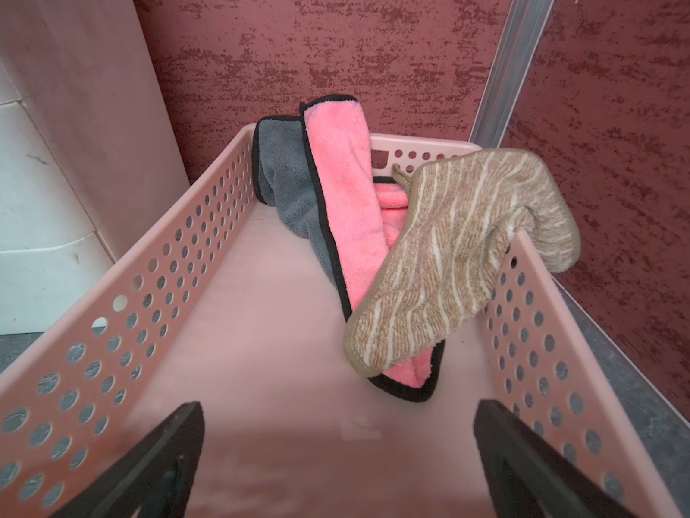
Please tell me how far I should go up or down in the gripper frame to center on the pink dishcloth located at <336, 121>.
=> 70 mm up.
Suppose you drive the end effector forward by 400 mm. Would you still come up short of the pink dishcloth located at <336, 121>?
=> Nope.
